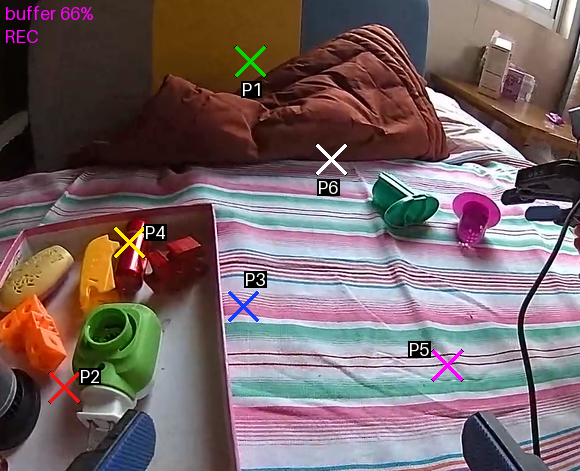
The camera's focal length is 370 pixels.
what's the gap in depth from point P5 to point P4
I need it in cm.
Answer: Around 3.8 centimetres
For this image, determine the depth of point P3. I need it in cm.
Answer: Around 25.6 centimetres
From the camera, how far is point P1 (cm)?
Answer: Around 87.8 centimetres
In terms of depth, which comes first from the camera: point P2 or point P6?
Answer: Point P2
